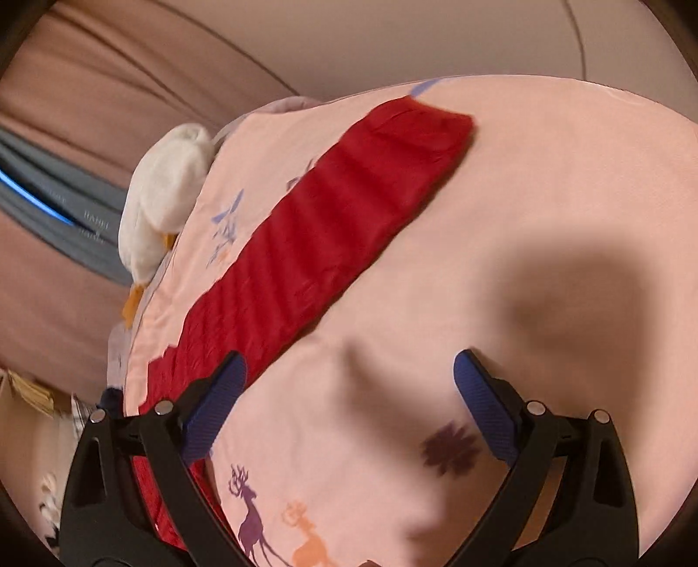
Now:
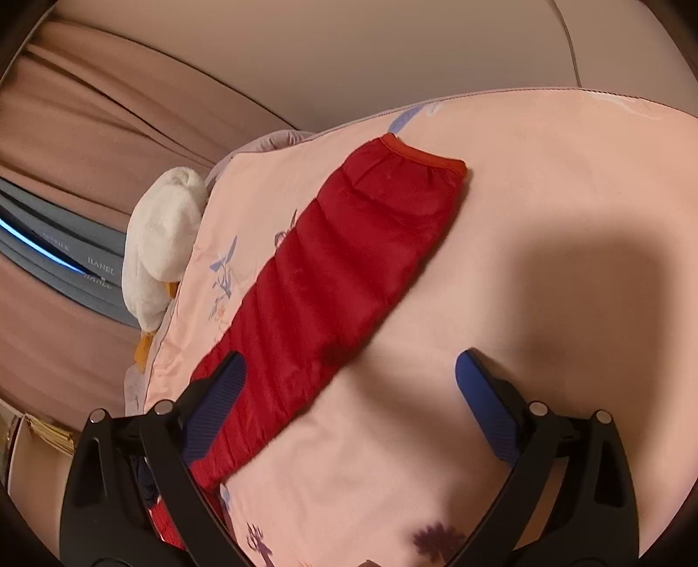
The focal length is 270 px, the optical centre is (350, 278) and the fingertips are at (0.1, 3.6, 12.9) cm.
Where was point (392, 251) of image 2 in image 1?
[408, 175]
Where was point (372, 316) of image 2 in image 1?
[386, 228]
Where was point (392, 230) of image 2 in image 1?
[410, 160]
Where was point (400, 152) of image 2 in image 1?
[419, 108]
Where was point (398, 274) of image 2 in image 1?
[413, 192]
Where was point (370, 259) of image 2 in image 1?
[391, 183]
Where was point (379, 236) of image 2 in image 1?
[398, 165]
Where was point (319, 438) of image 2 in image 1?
[321, 356]
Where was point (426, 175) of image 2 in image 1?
[441, 123]
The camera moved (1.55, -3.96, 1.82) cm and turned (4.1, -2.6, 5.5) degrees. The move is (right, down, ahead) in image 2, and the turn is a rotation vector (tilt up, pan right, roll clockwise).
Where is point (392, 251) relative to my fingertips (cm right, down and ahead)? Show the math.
Match in image 1: (408, 175)
Lens distortion: too large to triangulate
Depth by eye ≈ 14.0 cm
Right of the camera = (x − centre x) × depth / focal length = (392 − 350) × 14.0 / 270 = 2.2 cm
Down from the camera = (y − centre y) × depth / focal length = (251 − 278) × 14.0 / 270 = -1.4 cm
Offset = (right, down, depth) − fingertips = (2.2, -1.4, 14.0) − (0.1, 3.6, 12.9) = (2.1, -5.0, 1.1) cm
Between the fingers? no
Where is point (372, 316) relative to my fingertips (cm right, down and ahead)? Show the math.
Match in image 1: (386, 228)
Lens distortion: small
Corrected for the turn = (386, 228) rotated by (-4.1, 2.6, -5.5) degrees = (394, 244)
Parallax in y = 244 − 316 = -72 px
Pixels from centre = 244 − 278 = -34 px
Depth = (focal length × move down − pixels from centre × move ahead) / parallax = (270 × (-3.96) − (-34) × 1.82) / (-72) = (-1069.2 − (-61.88)) / (-72) = -1007.32 / (-72) = 14.0 cm
Right of the camera = (x − centre x) × depth / focal length = (372 − 350) × 14.0 / 270 = 1.1 cm
Down from the camera = (y − centre y) × depth / focal length = (316 − 278) × 14.0 / 270 = 2.0 cm
Offset = (right, down, depth) − fingertips = (1.1, 2.0, 14.0) − (0.1, 3.6, 12.9) = (1.0, -1.6, 1.1) cm
Between the fingers? maybe
